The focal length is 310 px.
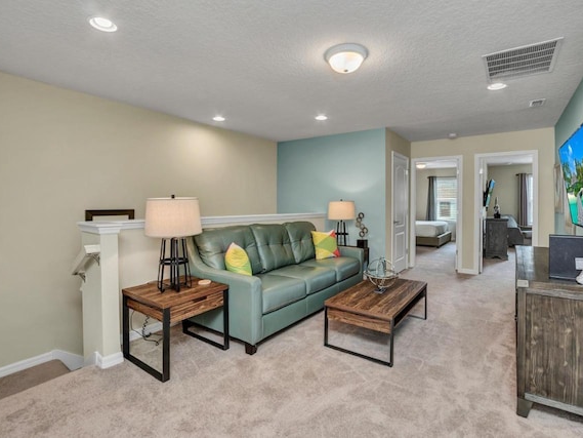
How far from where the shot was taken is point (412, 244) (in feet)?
19.4

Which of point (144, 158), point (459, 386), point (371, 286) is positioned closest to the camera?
point (459, 386)

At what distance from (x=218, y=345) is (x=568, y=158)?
3.42 meters

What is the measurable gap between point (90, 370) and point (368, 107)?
12.0ft

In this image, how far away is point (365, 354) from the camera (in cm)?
255

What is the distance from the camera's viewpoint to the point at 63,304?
3.08 m

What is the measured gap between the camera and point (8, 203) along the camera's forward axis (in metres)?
2.74

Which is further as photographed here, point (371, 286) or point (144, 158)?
point (144, 158)

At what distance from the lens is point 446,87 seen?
297 cm

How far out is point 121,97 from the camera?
331cm

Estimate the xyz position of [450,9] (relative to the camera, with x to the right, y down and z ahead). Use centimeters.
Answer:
(93, -122, 178)

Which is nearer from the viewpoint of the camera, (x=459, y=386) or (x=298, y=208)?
(x=459, y=386)

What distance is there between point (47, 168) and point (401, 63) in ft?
10.9

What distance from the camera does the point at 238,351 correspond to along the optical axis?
263 centimetres

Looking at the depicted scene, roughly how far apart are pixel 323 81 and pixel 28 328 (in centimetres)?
353

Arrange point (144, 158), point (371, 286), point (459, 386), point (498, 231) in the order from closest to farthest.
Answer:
point (459, 386) → point (371, 286) → point (144, 158) → point (498, 231)

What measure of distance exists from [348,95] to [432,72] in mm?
858

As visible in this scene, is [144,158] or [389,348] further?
[144,158]

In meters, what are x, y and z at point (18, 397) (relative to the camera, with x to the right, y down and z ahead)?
(-1.76, 1.15, 2.03)

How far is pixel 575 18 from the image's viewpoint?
1858 mm

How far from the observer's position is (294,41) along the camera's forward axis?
2.14m

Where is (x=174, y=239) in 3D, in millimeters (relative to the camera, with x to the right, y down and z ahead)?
(-964, 170, 2576)

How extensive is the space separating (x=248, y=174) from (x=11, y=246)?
319 cm
